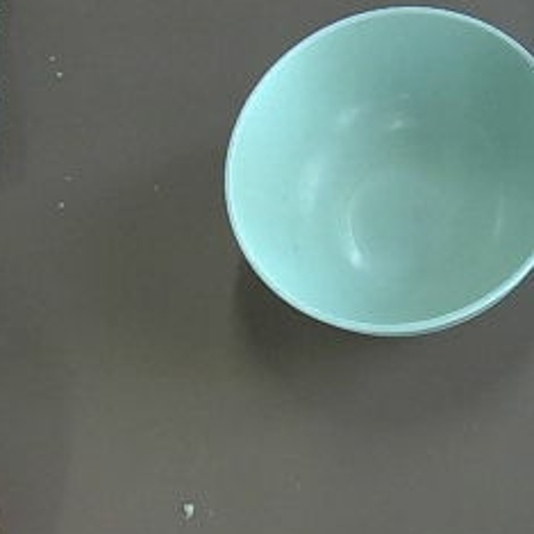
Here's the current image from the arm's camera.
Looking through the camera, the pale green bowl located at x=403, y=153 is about 45.1 cm away.
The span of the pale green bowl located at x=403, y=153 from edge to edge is 13.4 cm.
